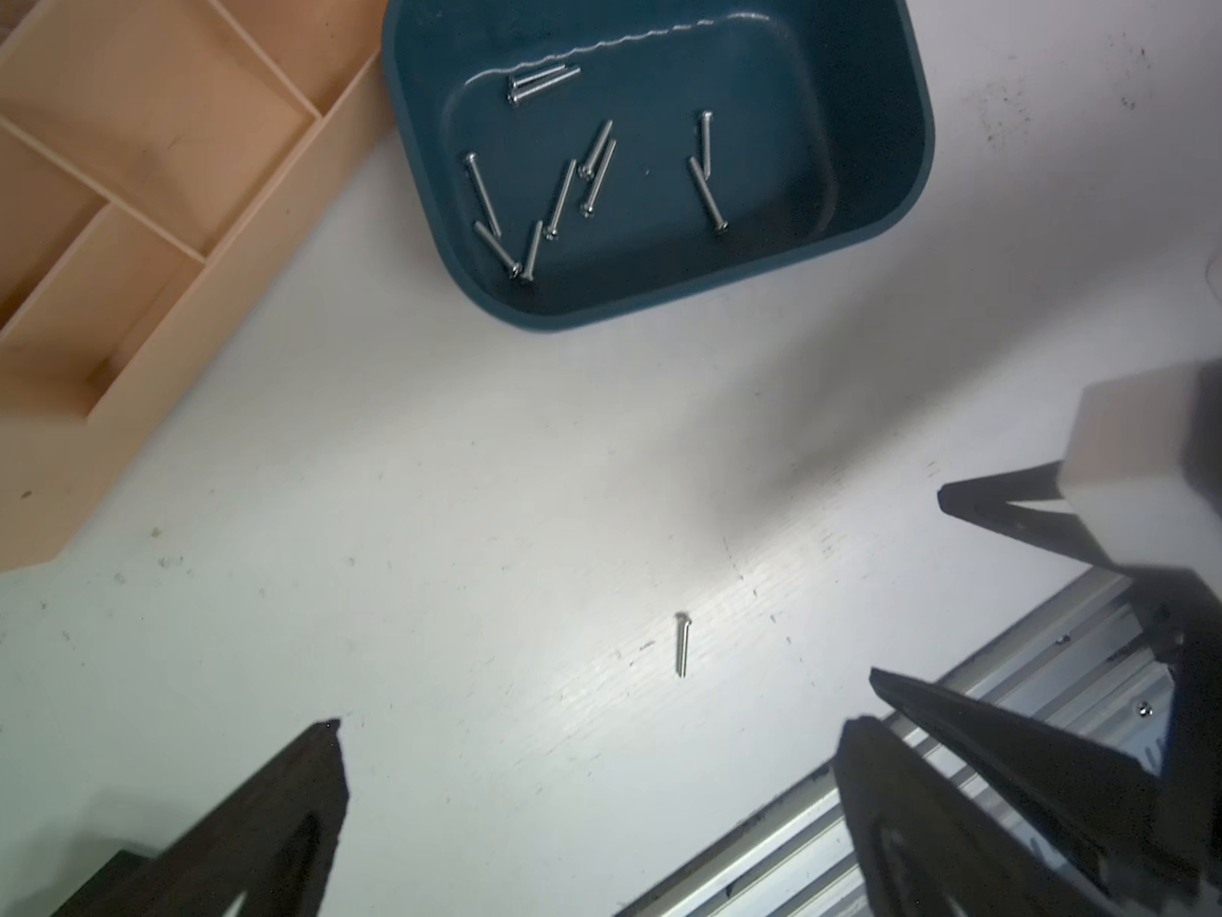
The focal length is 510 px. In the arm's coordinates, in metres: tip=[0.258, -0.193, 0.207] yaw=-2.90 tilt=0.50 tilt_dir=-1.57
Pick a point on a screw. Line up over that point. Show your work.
Screw: pixel (472, 160)
Where the gripper would land: (554, 555)
Offset right in the image ≈ -0.044 m
Offset up in the image ≈ 0.200 m
Image right, in the arm's axes = (cos(yaw), sin(yaw)) = (cos(-2.90), sin(-2.90)) = (-0.971, -0.239)
Image up, in the arm's axes = (-sin(yaw), cos(yaw)) = (0.239, -0.971)
Move = offset right × image right + offset up × image up = -0.044 × (-0.971, -0.239) + 0.200 × (0.239, -0.971) = (0.091, -0.184) m
Goal = tip + move = (0.258, -0.193) + (0.091, -0.184) = (0.349, -0.377) m
Length of the move = √(0.091² + (-0.184)²) = 0.205 m
Lined up to begin with (within 0.02 m)? 0.205 ≥ 0.02, so no
